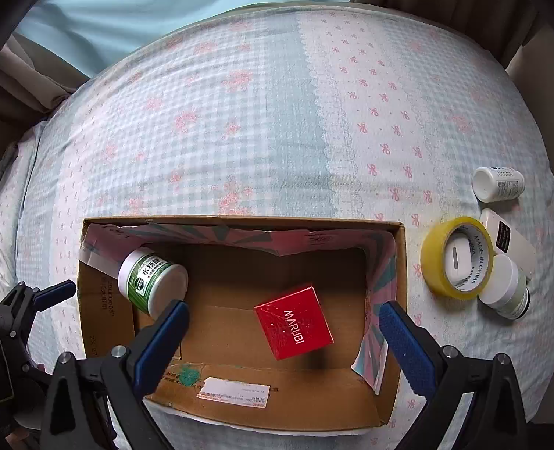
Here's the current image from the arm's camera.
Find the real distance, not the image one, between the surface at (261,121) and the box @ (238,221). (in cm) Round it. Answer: Approximately 18 centimeters
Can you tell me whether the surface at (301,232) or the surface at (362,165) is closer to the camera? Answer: The surface at (301,232)
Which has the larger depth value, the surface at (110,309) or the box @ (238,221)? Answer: The surface at (110,309)
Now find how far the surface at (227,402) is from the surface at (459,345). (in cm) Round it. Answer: Approximately 29 centimeters
